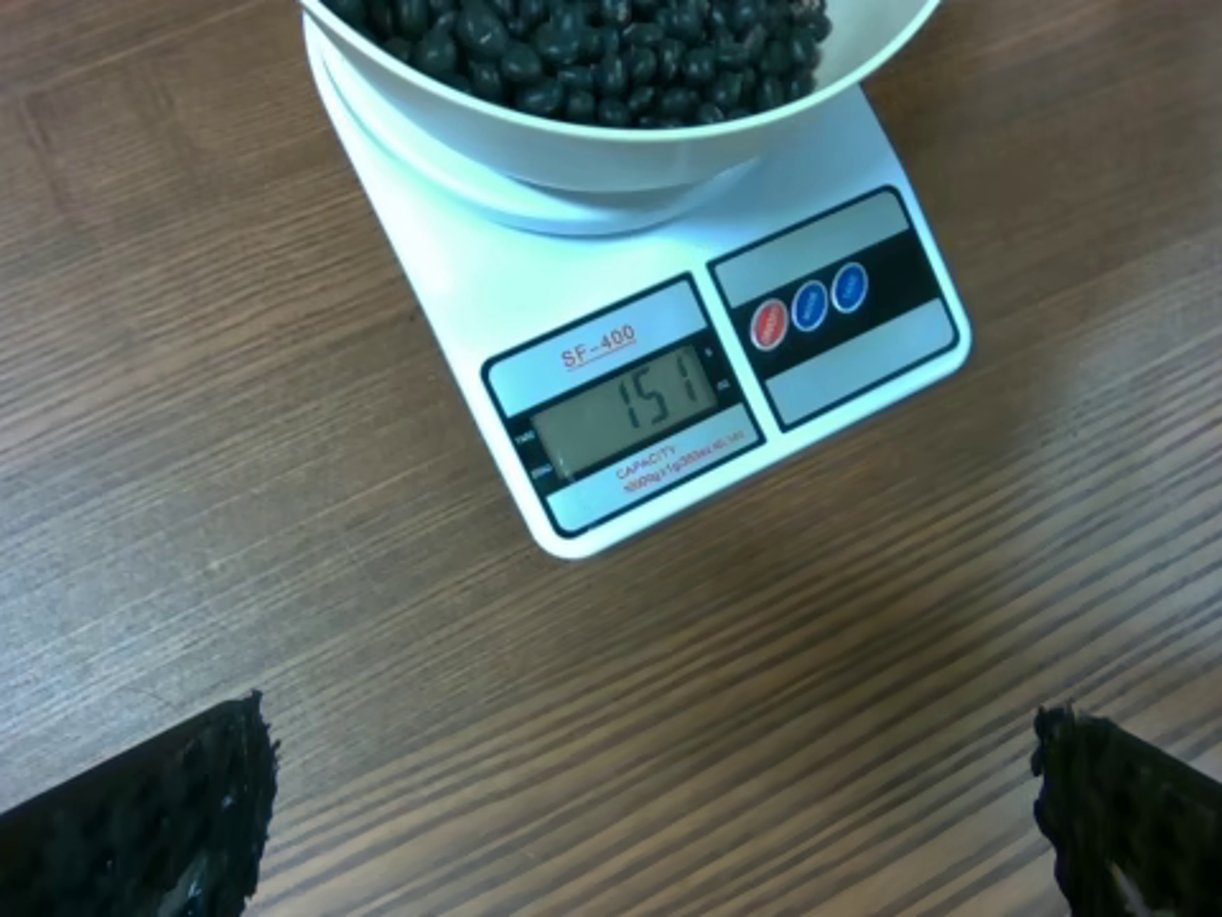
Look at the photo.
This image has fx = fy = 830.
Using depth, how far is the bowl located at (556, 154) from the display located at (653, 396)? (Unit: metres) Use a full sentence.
The real-world distance between the bowl located at (556, 154) and the display located at (653, 396) is approximately 0.087 metres.
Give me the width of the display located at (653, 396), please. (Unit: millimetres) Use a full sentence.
The span of the display located at (653, 396) from edge to edge is 21 millimetres.
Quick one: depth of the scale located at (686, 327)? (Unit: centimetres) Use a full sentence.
Looking through the camera, the scale located at (686, 327) is about 24.3 centimetres away.
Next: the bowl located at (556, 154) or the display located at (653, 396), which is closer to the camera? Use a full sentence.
Between the bowl located at (556, 154) and the display located at (653, 396), the one that comes first in depth is the bowl.
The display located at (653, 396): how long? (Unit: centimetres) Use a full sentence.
Tip to tip, the display located at (653, 396) measures about 5.1 centimetres.
